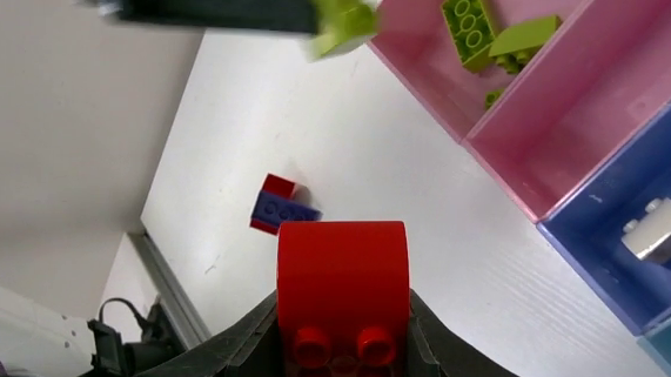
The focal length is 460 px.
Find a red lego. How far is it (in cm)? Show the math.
Location: (342, 270)
Endpoints: (279, 318), (408, 318)
Apparent size = 408 - 279 = 129 px
Physical size ≈ 3.1 cm
Distance = focal length · physical size / apparent size = 460 · 3.1 / 129 = 11.1 cm
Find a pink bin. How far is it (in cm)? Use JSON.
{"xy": [648, 21], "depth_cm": 28.2}
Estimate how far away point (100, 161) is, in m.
0.74
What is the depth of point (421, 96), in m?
0.32
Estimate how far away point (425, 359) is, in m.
0.09
